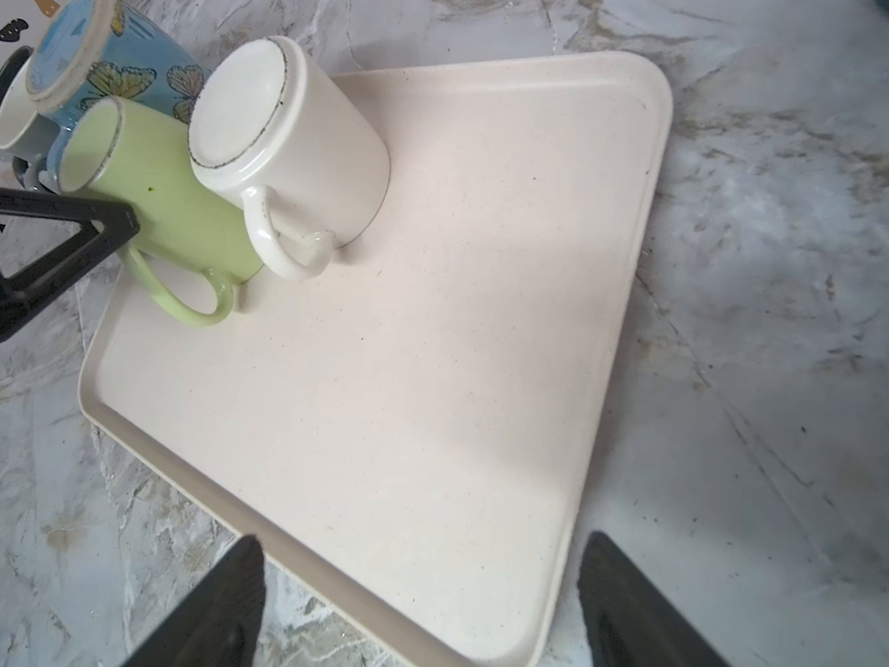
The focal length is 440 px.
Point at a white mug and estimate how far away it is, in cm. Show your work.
Position in the image: (286, 151)
Opposite edges: (230, 202), (349, 100)
Size in the image = √((349 - 230)² + (202 - 100)²) = 157 px
Real size ≈ 7.8 cm
Depth = focal length × real size / size in the image = 440 × 7.8 / 157 = 21.9 cm
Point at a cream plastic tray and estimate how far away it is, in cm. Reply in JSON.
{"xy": [377, 420], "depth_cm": 22.7}
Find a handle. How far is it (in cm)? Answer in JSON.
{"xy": [321, 242], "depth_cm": 24.5}
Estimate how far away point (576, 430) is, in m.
0.181
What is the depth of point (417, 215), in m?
0.249
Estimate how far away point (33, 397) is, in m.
0.406
